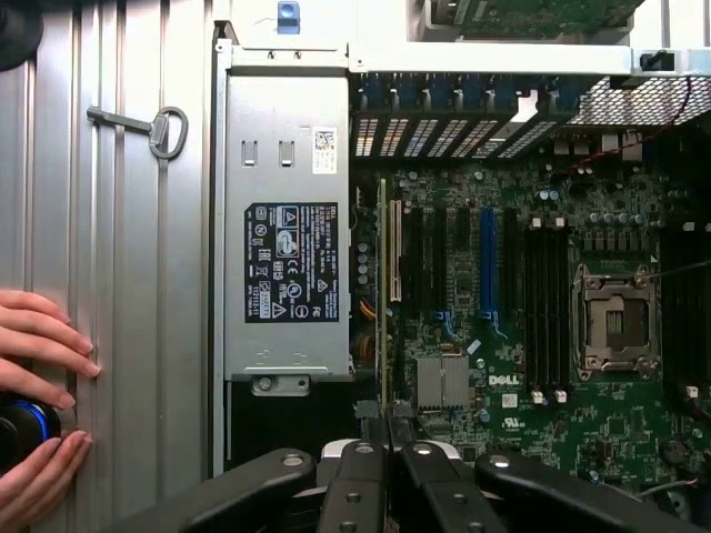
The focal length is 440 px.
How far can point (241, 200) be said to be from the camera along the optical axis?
0.235m

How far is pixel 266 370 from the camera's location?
232mm

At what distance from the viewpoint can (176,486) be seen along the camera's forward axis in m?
0.391

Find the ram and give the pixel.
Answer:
(384,289)

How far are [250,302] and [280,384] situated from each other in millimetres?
47

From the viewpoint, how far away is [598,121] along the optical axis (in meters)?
0.347

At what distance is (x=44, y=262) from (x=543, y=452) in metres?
0.481

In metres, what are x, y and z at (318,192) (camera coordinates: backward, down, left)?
(-0.237, -0.043, 0.019)

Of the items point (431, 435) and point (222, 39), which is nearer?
point (222, 39)

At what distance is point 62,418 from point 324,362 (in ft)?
0.987

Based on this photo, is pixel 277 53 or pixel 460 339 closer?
pixel 277 53

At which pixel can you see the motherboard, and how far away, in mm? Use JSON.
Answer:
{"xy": [533, 433], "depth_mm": 382}

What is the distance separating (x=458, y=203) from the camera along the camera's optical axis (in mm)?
388

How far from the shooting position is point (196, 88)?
15.75 inches

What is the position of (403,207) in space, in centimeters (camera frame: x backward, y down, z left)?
(-37.9, -5.6, -4.3)

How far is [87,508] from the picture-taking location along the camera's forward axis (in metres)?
0.391

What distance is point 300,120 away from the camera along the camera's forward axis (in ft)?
0.779

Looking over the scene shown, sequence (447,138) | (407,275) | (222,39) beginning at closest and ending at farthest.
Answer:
1. (222,39)
2. (447,138)
3. (407,275)

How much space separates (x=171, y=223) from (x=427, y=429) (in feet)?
0.961

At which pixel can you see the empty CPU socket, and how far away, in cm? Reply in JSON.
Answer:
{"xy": [611, 322], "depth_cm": 38.5}

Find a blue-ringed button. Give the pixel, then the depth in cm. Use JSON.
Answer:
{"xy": [17, 428], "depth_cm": 35.7}

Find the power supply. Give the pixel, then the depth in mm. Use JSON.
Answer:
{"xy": [291, 261], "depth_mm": 235}
